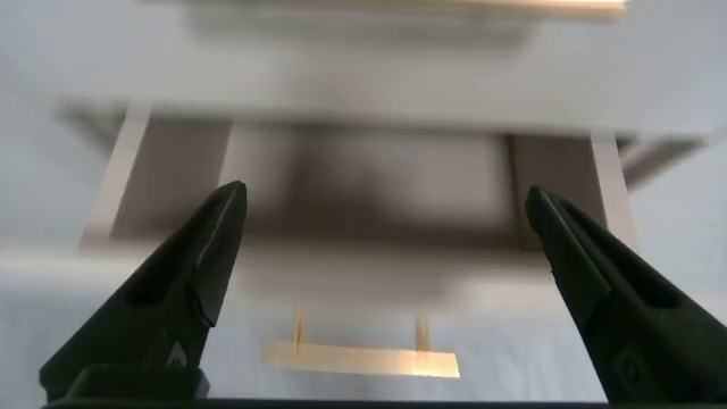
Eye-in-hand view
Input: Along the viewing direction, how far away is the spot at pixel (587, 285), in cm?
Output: 9.6
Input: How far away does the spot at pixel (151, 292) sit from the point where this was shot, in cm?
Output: 8.2
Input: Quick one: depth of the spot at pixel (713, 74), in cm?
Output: 15.3
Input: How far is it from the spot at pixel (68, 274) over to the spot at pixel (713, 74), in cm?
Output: 35.2
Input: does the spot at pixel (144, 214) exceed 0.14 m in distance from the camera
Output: yes
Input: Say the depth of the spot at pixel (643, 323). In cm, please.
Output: 7.8
